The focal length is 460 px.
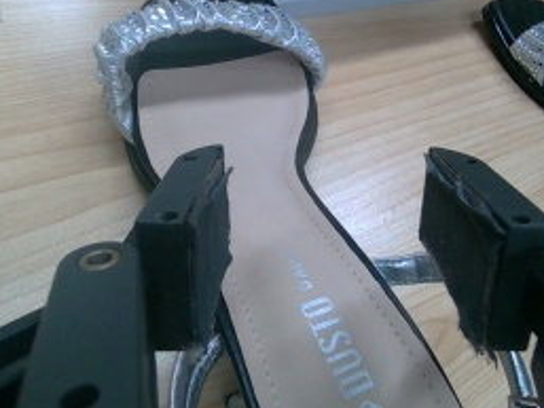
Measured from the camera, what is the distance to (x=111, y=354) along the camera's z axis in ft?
0.189

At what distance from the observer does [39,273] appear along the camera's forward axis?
16.2 cm

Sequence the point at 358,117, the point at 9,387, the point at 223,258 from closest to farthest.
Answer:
the point at 9,387, the point at 223,258, the point at 358,117

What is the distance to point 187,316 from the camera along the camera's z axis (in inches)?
3.27

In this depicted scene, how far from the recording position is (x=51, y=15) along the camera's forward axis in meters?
0.223

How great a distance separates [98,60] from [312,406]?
140 millimetres

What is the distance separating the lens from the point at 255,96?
8.04 inches

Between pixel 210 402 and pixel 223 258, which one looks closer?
pixel 223 258

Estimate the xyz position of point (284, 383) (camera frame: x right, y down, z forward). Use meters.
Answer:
(0.003, 0.044, 0.114)

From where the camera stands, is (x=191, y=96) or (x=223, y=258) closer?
(x=223, y=258)

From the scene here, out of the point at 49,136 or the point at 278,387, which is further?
the point at 49,136

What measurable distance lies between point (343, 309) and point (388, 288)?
0.67 inches

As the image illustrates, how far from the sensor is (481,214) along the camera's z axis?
83mm

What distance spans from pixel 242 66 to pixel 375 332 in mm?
139

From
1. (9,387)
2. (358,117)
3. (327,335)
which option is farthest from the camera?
(358,117)

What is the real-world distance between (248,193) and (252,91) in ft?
0.206

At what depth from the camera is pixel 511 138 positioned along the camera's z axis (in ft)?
0.860

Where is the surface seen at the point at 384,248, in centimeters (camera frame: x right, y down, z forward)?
(5.0, 2.0, 20.1)

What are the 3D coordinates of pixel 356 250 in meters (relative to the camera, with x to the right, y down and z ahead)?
(0.027, 0.015, 0.145)

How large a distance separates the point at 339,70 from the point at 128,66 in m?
0.120

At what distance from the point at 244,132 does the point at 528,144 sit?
0.586 feet

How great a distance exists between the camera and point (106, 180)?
0.186m

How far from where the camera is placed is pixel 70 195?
178 millimetres
